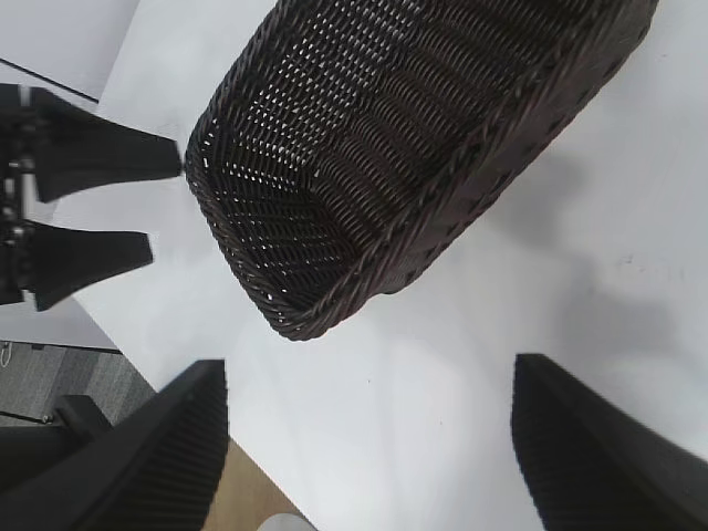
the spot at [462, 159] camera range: 25cm
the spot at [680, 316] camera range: 28cm
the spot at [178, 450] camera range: 9cm
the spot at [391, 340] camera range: 38cm
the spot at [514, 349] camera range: 33cm
